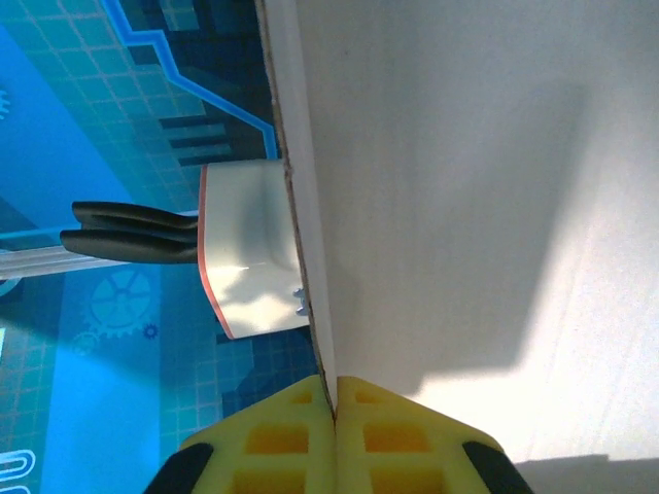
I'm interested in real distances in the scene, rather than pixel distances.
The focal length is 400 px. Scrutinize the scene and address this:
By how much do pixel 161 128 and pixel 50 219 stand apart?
0.325m

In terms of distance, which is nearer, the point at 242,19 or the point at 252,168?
the point at 252,168

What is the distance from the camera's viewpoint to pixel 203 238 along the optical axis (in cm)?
30.1

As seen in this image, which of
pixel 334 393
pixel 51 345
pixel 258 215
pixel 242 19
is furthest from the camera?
pixel 51 345

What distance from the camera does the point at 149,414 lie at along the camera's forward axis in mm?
705

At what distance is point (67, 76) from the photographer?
0.477 m

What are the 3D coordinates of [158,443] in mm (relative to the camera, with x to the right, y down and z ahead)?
(-297, 330, 686)

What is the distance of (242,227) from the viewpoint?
0.306 metres

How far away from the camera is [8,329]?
75.4 cm

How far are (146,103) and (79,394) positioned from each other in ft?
1.738

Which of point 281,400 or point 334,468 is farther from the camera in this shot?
point 281,400

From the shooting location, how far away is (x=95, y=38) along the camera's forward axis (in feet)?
1.440

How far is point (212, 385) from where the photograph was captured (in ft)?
2.393

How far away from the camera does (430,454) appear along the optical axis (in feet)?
0.200

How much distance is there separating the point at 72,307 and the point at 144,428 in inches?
11.07

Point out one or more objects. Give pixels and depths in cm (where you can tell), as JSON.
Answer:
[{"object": "knife block", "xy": [248, 252], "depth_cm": 29.8}, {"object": "box panel", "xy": [463, 206]}]

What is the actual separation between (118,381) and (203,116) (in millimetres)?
499

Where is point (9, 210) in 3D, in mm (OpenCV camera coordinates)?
(-546, -69, 678)
